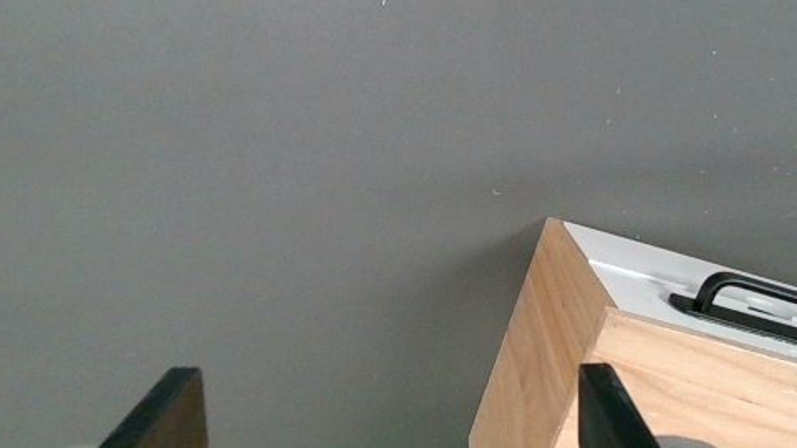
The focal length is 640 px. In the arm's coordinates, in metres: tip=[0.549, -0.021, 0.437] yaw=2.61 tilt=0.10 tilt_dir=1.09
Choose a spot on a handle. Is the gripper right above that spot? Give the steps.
Handle: pixel (721, 281)
Spot straight below the gripper: (420, 140)
Offset right in the image ≈ 0.219 m
Offset up in the image ≈ -0.084 m
Image right, in the arm's axes = (cos(yaw), sin(yaw)) = (cos(2.61), sin(2.61)) = (-0.862, 0.507)
Image up, in the arm's axes = (-sin(yaw), cos(yaw)) = (-0.507, -0.862)
Move = offset right × image right + offset up × image up = 0.219 × (-0.862, 0.507) + (-0.084) × (-0.507, -0.862) = (-0.146, 0.183) m
New position = tip + move = (0.549, -0.021) + (-0.146, 0.183) = (0.403, 0.162) m
Length of the move = √((-0.146)² + 0.183²) = 0.234 m
Lined up (within 0.02 m)? 0.234 ≥ 0.02, so no
